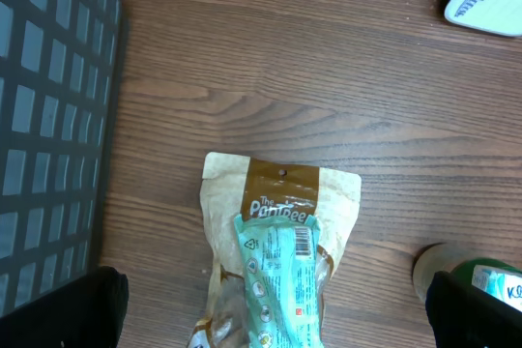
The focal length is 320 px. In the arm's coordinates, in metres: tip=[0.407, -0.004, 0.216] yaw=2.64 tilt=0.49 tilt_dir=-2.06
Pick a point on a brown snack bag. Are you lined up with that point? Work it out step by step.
Brown snack bag: pixel (254, 188)
Going straight down, the gripper lands at: (273, 220)
Offset right in the image ≈ -0.018 m
Offset up in the image ≈ 0.028 m
Image right, in the arm's axes = (cos(yaw), sin(yaw)) = (cos(2.64), sin(2.64)) = (-0.877, 0.481)
Image up, in the arm's axes = (-sin(yaw), cos(yaw)) = (-0.481, -0.877)
Move = offset right × image right + offset up × image up = -0.018 × (-0.877, 0.481) + 0.028 × (-0.481, -0.877) = (0.002, -0.033) m
Goal = tip + move = (0.407, -0.004) + (0.002, -0.033) = (0.409, -0.037) m
Length of the move = √(0.002² + (-0.033)²) = 0.033 m
Lined up (within 0.02 m)? 0.033 ≥ 0.02, so no
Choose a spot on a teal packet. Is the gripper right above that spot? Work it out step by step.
Teal packet: pixel (277, 241)
Going straight down, the gripper lands at: (273, 220)
Offset right in the image ≈ 0.004 m
Offset up in the image ≈ -0.016 m
Image right, in the arm's axes = (cos(yaw), sin(yaw)) = (cos(2.64), sin(2.64)) = (-0.877, 0.481)
Image up, in the arm's axes = (-sin(yaw), cos(yaw)) = (-0.481, -0.877)
Move = offset right × image right + offset up × image up = 0.004 × (-0.877, 0.481) + (-0.016) × (-0.481, -0.877) = (0.004, 0.016) m
Goal = tip + move = (0.407, -0.004) + (0.004, 0.016) = (0.411, 0.012) m
Length of the move = √(0.004² + 0.016²) = 0.016 m
Lined up (within 0.02 m)? 0.016 < 0.02, so yes
